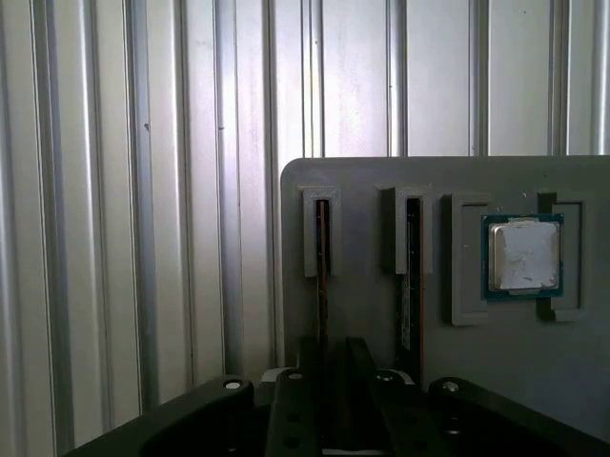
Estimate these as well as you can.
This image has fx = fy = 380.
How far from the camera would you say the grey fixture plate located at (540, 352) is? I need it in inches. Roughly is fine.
Depth: 7 inches.
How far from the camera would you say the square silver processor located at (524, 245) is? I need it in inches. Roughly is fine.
Depth: 6 inches.
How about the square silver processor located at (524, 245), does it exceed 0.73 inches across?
Yes.
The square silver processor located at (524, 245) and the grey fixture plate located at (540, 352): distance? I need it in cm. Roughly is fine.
~6 centimetres
